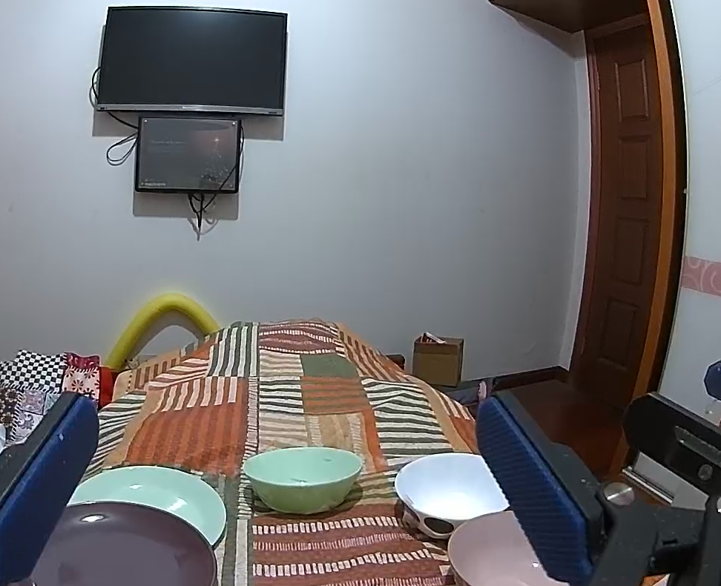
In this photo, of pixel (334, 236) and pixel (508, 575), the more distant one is pixel (334, 236).
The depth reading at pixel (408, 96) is 1.90 meters.
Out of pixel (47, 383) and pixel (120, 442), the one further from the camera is pixel (47, 383).
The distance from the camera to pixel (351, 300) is 1.98 meters.
